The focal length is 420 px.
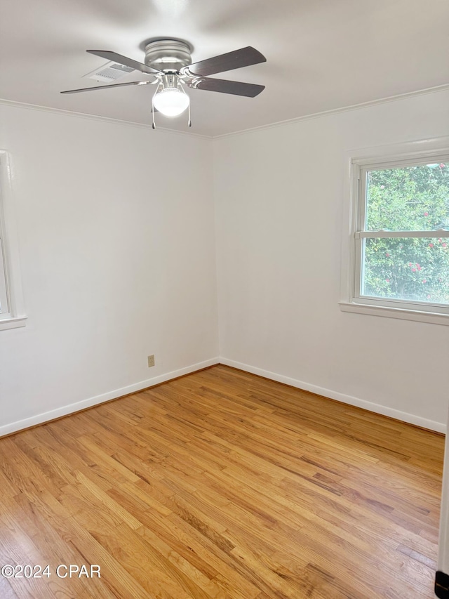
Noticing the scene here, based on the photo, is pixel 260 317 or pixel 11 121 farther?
pixel 260 317

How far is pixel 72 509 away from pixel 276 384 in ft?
7.48

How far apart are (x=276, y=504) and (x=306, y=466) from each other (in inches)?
17.7

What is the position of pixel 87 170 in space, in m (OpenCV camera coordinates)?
(-1.15, -1.08, 3.51)

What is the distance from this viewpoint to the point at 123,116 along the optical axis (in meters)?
3.47

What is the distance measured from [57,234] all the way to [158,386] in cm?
174

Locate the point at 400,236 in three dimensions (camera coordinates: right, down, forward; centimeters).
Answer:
(134, -48, 319)

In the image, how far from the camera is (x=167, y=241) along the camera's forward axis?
413 cm

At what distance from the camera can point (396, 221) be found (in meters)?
3.22

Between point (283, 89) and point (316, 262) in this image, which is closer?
point (283, 89)

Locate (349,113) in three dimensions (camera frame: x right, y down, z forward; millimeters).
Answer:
(987, -1465, 3297)

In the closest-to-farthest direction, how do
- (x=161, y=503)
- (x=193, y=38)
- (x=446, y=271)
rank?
(x=193, y=38) < (x=161, y=503) < (x=446, y=271)

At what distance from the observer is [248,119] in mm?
3588

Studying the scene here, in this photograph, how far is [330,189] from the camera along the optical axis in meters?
3.53

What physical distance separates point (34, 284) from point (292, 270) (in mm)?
2228

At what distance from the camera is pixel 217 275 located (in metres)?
4.64

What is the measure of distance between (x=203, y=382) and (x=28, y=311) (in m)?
1.80

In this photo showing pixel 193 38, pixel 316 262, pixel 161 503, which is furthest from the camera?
pixel 316 262

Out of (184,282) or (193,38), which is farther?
(184,282)

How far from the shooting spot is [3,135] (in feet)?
9.98

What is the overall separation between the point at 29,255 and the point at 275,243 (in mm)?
2155

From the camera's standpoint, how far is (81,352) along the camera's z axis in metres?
3.63

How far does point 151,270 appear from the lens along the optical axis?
159 inches
